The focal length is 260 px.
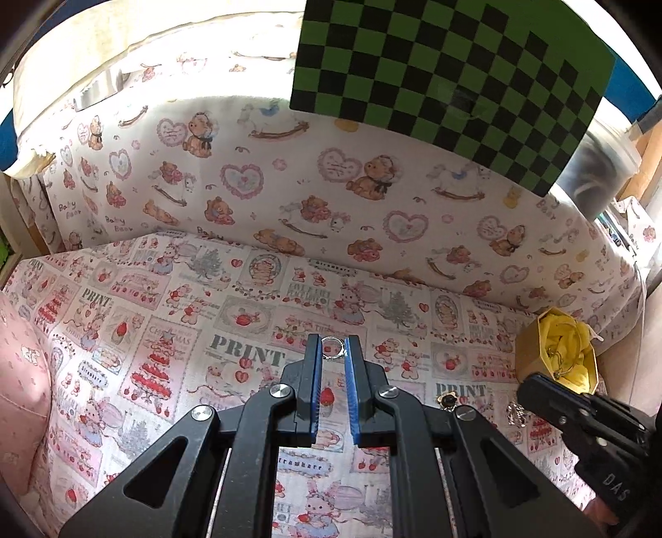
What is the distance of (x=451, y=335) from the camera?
0.212 meters

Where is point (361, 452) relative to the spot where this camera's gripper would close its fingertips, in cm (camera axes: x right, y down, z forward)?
(2.1, 8.2, 0.8)

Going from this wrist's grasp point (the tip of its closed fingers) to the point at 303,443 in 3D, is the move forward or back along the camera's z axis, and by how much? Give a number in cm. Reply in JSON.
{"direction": "back", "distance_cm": 6.4}

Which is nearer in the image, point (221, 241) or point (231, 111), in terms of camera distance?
point (231, 111)

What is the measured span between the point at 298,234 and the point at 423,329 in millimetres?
137

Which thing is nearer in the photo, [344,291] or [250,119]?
[250,119]

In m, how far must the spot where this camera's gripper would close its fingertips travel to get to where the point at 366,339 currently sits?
0.073

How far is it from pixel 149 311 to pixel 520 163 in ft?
0.949

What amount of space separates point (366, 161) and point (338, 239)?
0.076 metres

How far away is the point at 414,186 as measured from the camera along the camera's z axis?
16.4cm

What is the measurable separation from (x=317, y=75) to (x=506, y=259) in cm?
21.5

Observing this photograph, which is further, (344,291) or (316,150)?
(344,291)

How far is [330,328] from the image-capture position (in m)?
0.194

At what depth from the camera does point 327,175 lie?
0.166 metres

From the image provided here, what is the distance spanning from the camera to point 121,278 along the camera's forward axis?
188 millimetres

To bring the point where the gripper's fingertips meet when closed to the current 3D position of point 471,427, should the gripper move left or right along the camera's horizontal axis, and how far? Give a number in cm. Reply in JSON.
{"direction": "right", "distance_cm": 4.4}

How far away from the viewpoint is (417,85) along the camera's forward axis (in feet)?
0.304

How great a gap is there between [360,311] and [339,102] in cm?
15.8

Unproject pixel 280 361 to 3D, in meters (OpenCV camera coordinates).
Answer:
(-0.034, 0.059, 0.167)

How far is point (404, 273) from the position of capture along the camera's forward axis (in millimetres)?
236

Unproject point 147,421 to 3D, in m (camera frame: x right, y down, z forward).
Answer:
(-0.126, 0.100, 0.120)

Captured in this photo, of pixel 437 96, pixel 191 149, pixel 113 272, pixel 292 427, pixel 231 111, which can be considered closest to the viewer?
pixel 292 427

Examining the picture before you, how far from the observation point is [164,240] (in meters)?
0.219

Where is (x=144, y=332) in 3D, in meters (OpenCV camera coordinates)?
(-0.148, 0.044, 0.160)

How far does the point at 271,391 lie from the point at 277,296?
126 mm

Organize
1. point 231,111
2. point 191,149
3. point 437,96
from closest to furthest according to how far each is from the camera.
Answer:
point 437,96, point 231,111, point 191,149

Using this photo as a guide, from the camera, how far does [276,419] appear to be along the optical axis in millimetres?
70
